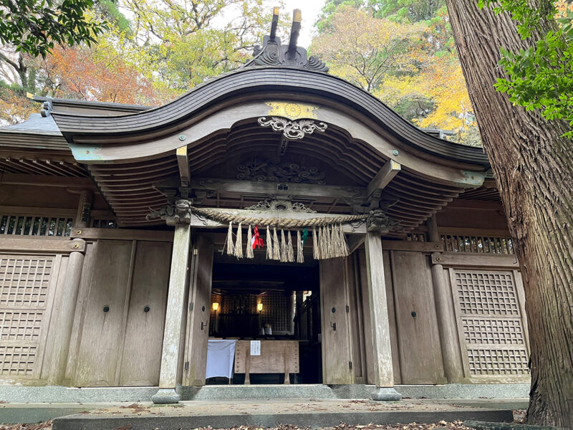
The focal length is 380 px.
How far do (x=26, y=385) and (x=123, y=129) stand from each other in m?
3.98

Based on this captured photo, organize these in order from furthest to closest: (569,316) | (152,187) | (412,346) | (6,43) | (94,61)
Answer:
(94,61) → (412,346) → (152,187) → (6,43) → (569,316)

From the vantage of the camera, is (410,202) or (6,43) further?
(410,202)

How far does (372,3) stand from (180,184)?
81.0 feet

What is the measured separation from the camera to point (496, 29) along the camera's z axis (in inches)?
152

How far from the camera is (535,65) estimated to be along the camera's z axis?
307cm

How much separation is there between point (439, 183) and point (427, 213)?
894 millimetres

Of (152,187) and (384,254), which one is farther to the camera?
(384,254)

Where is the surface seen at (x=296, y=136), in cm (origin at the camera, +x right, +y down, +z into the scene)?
(14, -103, 496)

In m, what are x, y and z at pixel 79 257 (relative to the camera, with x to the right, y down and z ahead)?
(-3.34, 0.69, 6.12)

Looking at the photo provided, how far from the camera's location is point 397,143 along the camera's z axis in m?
5.17

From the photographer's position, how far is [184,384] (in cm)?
559

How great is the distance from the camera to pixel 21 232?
613cm

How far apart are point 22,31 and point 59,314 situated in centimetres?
395

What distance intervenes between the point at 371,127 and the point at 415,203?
1584 millimetres

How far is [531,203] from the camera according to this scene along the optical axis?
3.38 m

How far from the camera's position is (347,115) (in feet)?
16.9

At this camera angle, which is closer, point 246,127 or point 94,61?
point 246,127

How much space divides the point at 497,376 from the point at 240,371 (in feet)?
15.1

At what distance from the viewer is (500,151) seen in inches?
148

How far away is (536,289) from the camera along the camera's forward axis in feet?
10.9

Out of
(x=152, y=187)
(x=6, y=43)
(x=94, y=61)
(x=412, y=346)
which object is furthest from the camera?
(x=94, y=61)

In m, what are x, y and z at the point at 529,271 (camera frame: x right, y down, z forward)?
(2.18, 0.50, 3.39)
